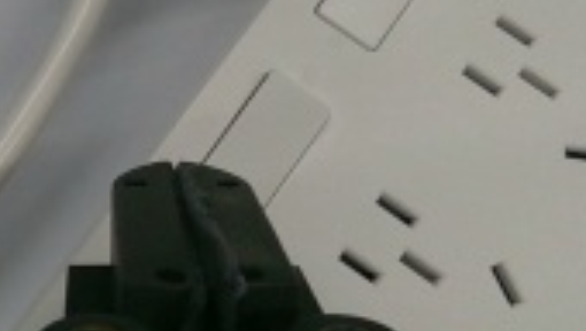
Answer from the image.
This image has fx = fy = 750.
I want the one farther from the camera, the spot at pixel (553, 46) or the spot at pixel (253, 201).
The spot at pixel (553, 46)

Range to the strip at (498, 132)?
15 cm

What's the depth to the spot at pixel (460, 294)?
14 cm

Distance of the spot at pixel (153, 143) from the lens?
16 cm

